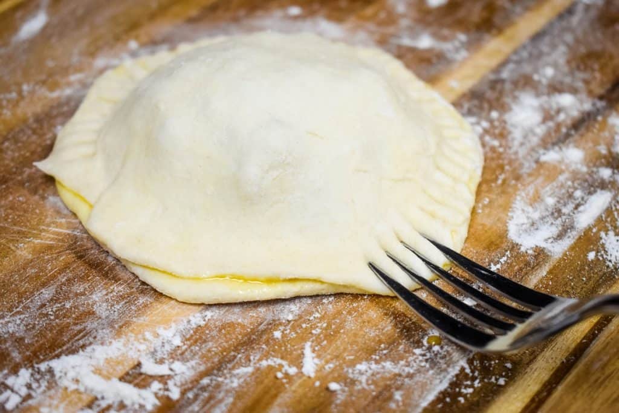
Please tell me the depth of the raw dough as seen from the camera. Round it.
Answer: 28 centimeters
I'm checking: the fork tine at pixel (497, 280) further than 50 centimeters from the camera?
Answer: no
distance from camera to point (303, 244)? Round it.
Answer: 28 centimeters
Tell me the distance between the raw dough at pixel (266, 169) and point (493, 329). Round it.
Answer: 8 centimeters
